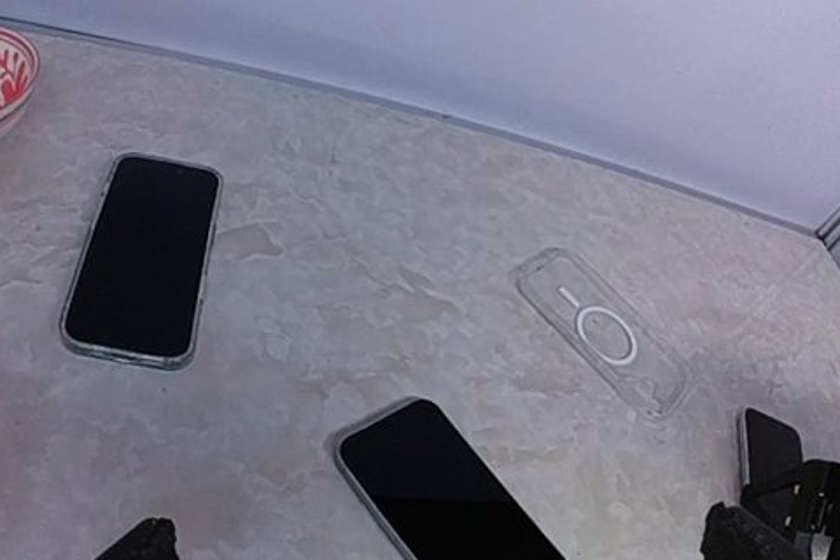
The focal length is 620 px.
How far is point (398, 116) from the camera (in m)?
0.543
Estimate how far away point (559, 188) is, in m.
0.569
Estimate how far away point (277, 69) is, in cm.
54.5
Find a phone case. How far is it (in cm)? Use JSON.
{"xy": [562, 287], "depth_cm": 47.0}
